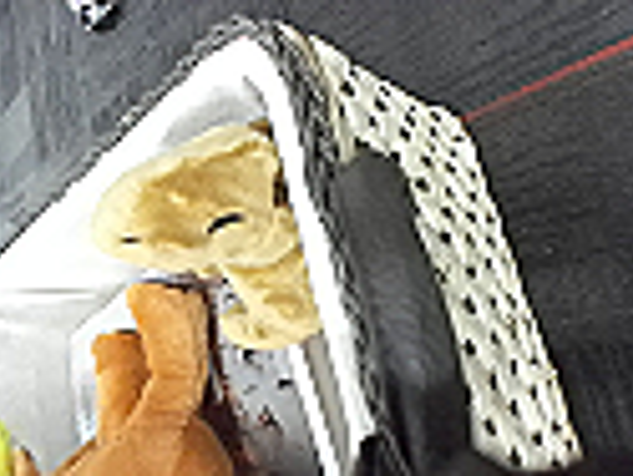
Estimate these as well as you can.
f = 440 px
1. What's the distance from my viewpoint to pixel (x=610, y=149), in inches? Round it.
Around 15 inches.
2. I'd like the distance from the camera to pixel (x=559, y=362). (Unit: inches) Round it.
Around 16 inches.
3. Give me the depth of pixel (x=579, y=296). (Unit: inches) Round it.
Around 16 inches.
